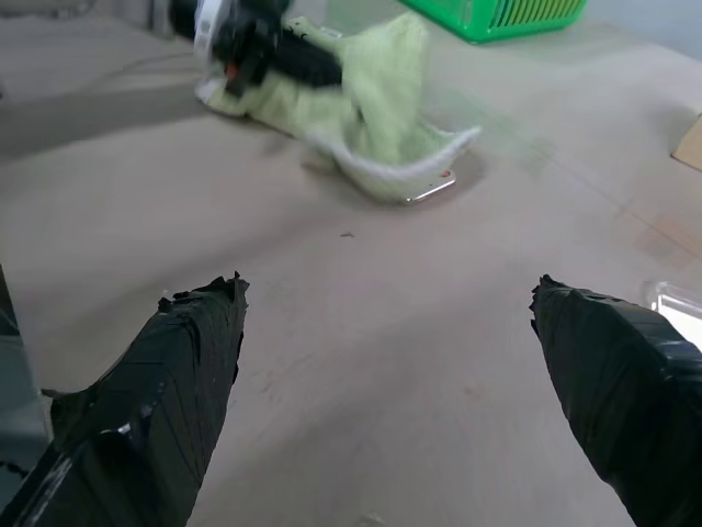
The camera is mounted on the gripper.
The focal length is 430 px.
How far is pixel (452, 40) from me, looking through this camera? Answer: 0.512 m
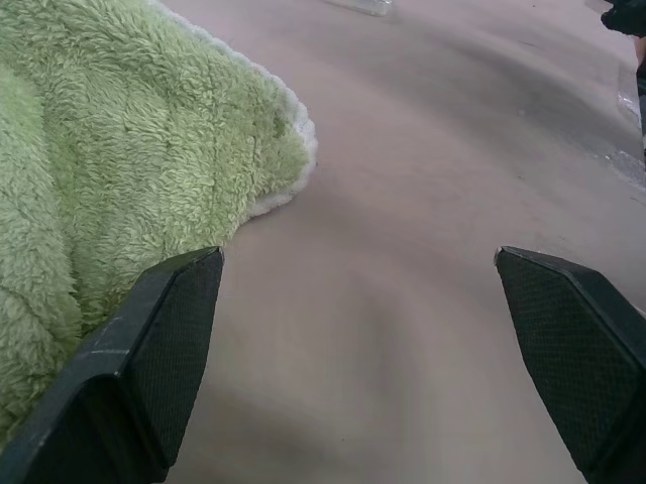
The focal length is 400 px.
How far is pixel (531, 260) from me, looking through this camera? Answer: 0.087 m
